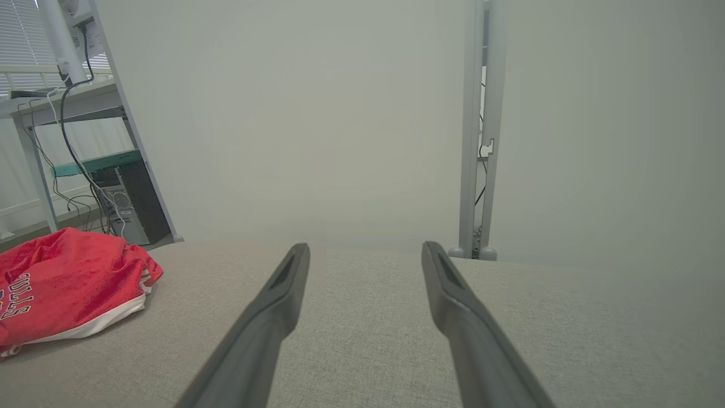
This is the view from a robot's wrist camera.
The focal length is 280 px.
In camera coordinates, the dark computer case at column 132, row 198 has a depth of 1.32 meters.
The garment at column 62, row 289 appears at a camera distance of 0.31 meters.
The scene depth at the spot at pixel column 371, row 163 is 0.67 meters.
The spot at pixel column 329, row 191 lies at roughly 0.72 meters from the camera.
The straight-line distance between the spot at pixel column 409, row 280 and the garment at column 62, row 289 is 0.41 meters.
The depth of the spot at pixel column 77, row 372 is 0.27 meters.
The spot at pixel column 157, row 264 has a depth from the camera of 0.46 meters.
